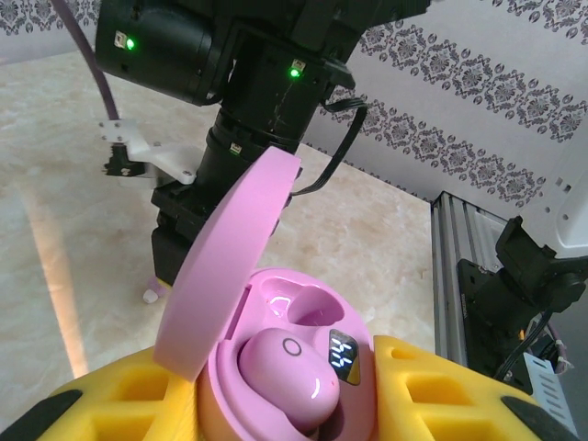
Q1. Set the gripper width for the seated earbud at pixel (282, 367): how wide is it? Answer in mm.
A1. 15 mm

Q2. Can you estimate how long the seated earbud at pixel (282, 367) is? Answer in mm.
A2. 22 mm

Q3. Could you tell me how far apart the lid at pixel (223, 256) and the seated earbud at pixel (282, 367) really are? Answer in mm.
A3. 26 mm

